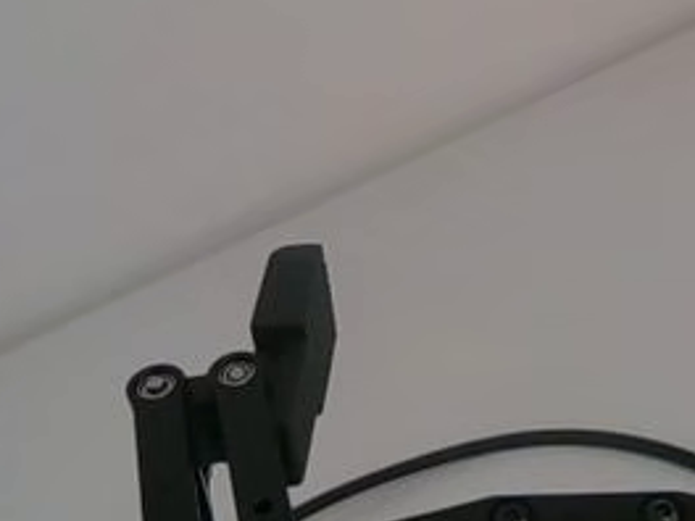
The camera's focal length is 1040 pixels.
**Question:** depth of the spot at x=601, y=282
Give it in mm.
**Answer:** Along the camera's viewing axis, the spot at x=601, y=282 is 393 millimetres out.

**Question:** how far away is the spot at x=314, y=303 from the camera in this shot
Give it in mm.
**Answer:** Seen from the camera, the spot at x=314, y=303 lies at a depth of 162 millimetres.

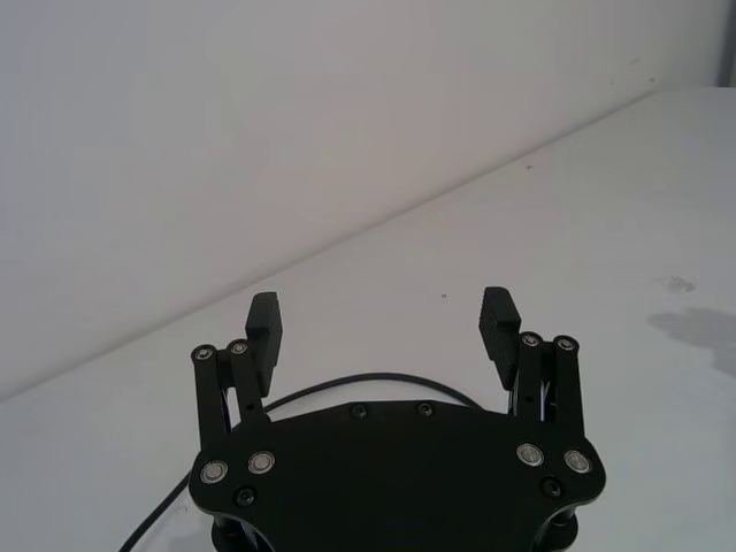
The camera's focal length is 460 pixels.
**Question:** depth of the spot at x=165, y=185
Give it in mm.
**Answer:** Along the camera's viewing axis, the spot at x=165, y=185 is 425 millimetres out.

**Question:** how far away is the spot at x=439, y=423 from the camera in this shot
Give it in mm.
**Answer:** Seen from the camera, the spot at x=439, y=423 lies at a depth of 110 millimetres.

